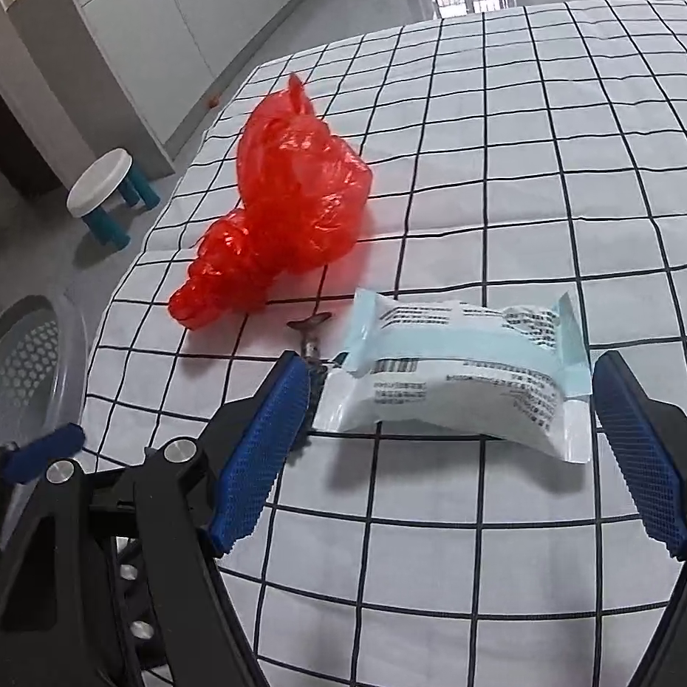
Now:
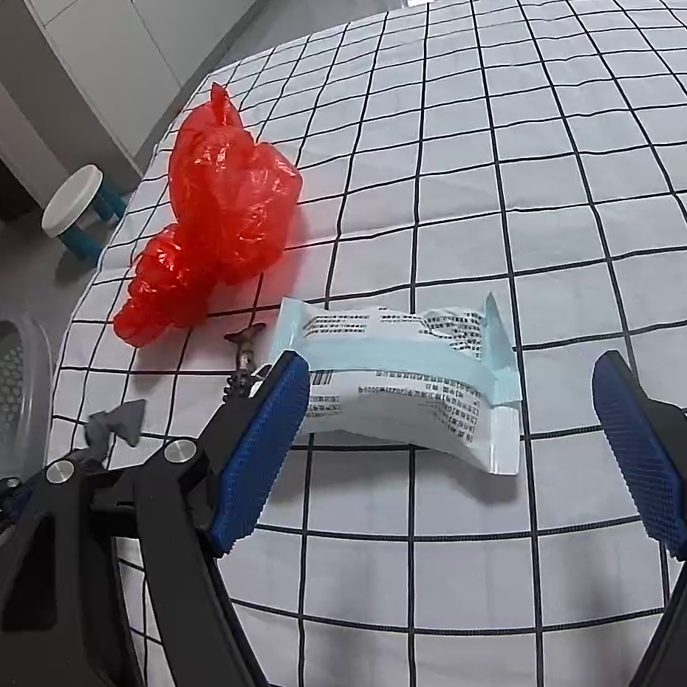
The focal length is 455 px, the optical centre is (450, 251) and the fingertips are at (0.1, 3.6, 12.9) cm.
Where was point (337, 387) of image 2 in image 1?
[424, 374]
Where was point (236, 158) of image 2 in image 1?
[316, 147]
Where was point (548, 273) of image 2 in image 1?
[612, 279]
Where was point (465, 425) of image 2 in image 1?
[545, 414]
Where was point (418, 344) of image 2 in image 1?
[502, 337]
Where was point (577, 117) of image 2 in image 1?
[634, 135]
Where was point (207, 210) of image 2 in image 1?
[288, 195]
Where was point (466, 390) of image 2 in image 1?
[546, 382]
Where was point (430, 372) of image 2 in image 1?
[514, 364]
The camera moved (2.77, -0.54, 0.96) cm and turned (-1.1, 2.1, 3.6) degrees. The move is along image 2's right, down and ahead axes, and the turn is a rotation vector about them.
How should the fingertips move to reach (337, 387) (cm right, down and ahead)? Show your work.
Match in image 1: (424, 374)
Lens distortion: small
Without the rotation = (424, 374) rotated by (1.1, -2.1, -3.6) degrees = (415, 367)
Parallax in x = 415 − 337 = 78 px
Pixels from centre = 415 − 450 = -35 px
Depth = (focal length × move right − pixels from centre × move ahead) / parallax = (455 × 2.77 − (-35) × 0.96) / 78 = (1260.35 − (-33.6)) / 78 = 1293.95 / 78 = 16.6 cm
Right of the camera ≈ -4.3 cm
Down from the camera ≈ 5.2 cm
From the fingertips = (right, down, depth) − fingertips = (-4.3, 5.2, 16.6) − (0.1, 3.6, 12.9) = (-4.4, 1.6, 3.7) cm
Is that point where the fingertips would close? no
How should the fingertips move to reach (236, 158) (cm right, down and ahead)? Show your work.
Match in image 1: (316, 147)
Lens distortion: too large to triangulate
Estimated depth ≈ 21.1 cm
Right of the camera ≈ -11.0 cm
Down from the camera ≈ -4.8 cm
From the fingertips = (right, down, depth) − fingertips = (-11.0, -4.8, 21.1) − (0.1, 3.6, 12.9) = (-11.1, -8.4, 8.2) cm
Is that point where the fingertips would close? no
